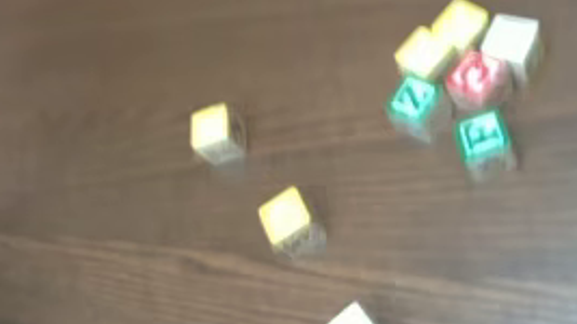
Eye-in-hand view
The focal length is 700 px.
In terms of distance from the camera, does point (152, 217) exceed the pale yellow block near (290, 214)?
yes
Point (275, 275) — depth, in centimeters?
Somewhere near 47.9 cm.
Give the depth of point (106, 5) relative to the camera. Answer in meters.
Somewhere near 0.720 m.
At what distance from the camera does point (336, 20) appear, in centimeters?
It's 56.9 cm away.
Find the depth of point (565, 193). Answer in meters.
Close to 0.413 m.
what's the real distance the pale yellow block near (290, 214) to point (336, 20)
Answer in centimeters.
About 18.9 cm, straight-line.
